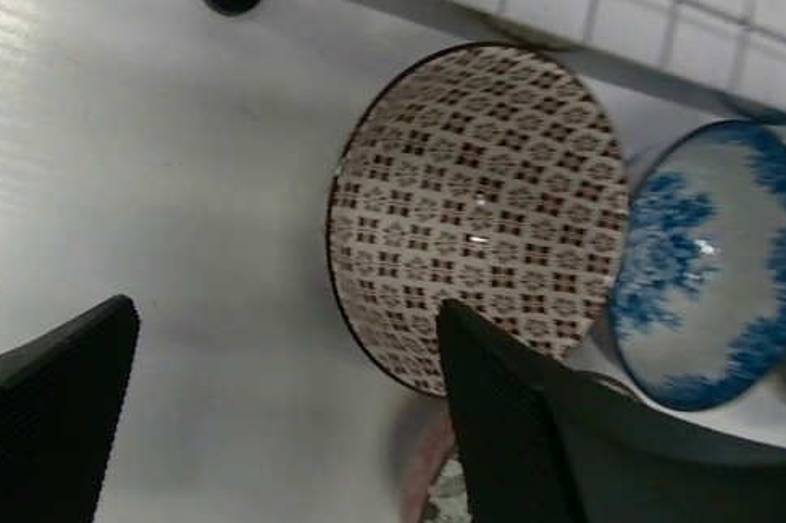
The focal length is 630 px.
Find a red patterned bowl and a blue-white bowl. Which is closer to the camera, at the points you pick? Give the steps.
Red patterned bowl: at (478, 194), depth ≈ 25.3 cm
Blue-white bowl: at (715, 291), depth ≈ 29.0 cm
Depths: 25.3 < 29.0
Closer: red patterned bowl
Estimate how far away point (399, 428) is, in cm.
27.2
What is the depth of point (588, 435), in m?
0.071
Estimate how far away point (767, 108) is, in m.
0.307
